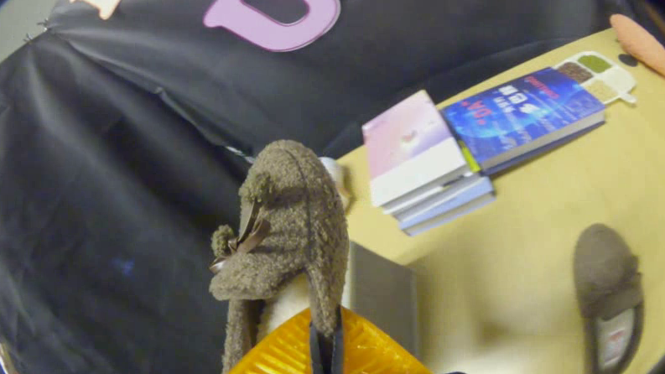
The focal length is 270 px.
Give the pixel coordinates of the worktop.
column 541, row 229
Could you check if the spot at column 164, row 63 is closer to the camera than 110 centimeters? Write 1 for yes and 0 for no.
1
Guess how far the spot at column 411, row 309 is from the lens. Give it in centimeters.
33.4
